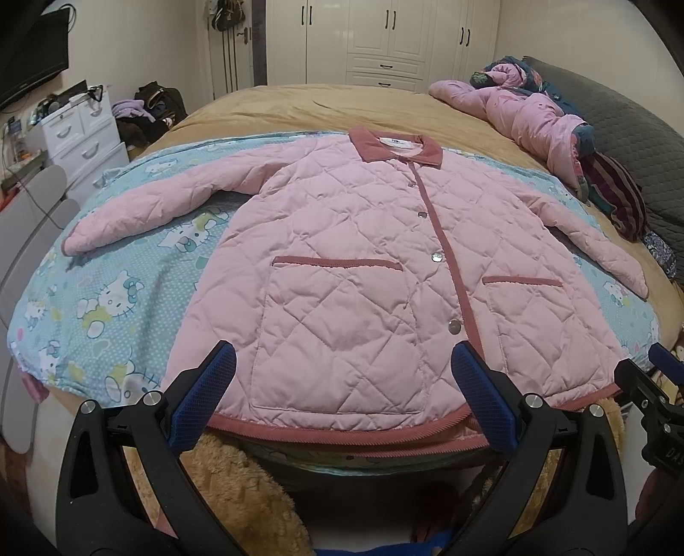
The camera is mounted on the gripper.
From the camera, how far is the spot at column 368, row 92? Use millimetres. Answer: 1291
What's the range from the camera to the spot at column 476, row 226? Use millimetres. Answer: 369
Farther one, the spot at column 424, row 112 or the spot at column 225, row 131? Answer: spot at column 424, row 112
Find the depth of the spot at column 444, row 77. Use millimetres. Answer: 2054
